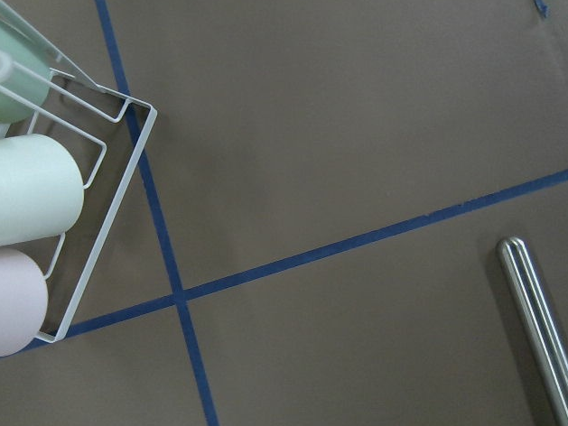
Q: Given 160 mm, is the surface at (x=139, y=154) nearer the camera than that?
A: no
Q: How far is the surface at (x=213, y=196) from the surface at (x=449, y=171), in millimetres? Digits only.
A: 218
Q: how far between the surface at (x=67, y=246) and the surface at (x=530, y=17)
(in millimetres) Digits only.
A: 486
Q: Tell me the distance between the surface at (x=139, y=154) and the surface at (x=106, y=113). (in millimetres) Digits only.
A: 52
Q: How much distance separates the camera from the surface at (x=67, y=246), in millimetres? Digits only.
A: 387
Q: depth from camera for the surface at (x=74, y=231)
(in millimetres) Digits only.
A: 388
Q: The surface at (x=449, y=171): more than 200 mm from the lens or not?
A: yes
